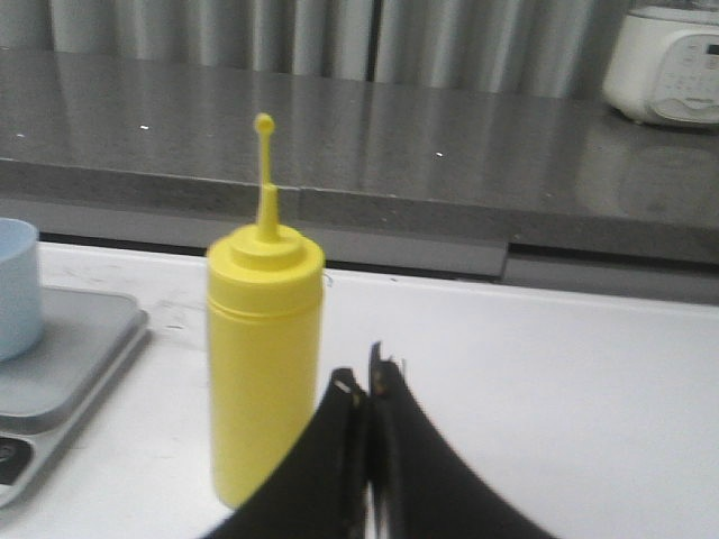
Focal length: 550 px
Prompt: From the camera's point of view, is point (285, 76) or point (235, 429) farther away?
1) point (285, 76)
2) point (235, 429)
Response: 1

Prompt: Is point (107, 245) nearer to the point the photo was taken from than point (633, 498)?
1) No
2) Yes
Response: 1

Prompt: Let me check the distance from point (101, 48) to point (285, 76).
1) 36 centimetres
2) 104 centimetres
3) 51 centimetres
4) 73 centimetres
Response: 1

